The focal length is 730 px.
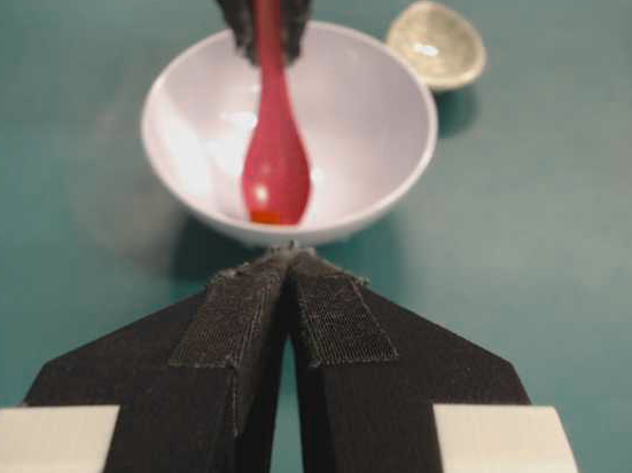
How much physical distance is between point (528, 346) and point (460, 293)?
28mm

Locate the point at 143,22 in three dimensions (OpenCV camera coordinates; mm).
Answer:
(-81, -101, 342)

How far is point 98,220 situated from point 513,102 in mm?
177

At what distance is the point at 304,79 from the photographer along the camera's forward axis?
0.281 meters

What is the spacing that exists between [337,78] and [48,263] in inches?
4.98

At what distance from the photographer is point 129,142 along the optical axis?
29.6cm

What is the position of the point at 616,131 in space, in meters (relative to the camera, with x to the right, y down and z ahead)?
(0.122, -0.043, 0.302)

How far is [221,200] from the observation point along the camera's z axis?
258mm

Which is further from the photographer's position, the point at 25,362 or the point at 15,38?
the point at 15,38

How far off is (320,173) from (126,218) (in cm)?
7.5

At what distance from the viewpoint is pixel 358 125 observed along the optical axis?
0.274 metres

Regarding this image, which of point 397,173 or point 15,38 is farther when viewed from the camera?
point 15,38

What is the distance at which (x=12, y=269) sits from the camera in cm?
25.7

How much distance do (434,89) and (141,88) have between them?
125 mm

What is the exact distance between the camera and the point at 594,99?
0.314 metres

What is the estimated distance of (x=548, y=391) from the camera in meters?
0.232

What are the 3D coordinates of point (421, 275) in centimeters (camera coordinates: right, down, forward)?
(3.7, 1.4, 25.8)

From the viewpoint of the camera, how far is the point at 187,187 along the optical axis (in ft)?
0.811

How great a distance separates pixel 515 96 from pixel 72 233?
190mm

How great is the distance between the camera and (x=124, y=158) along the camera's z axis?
0.290 metres
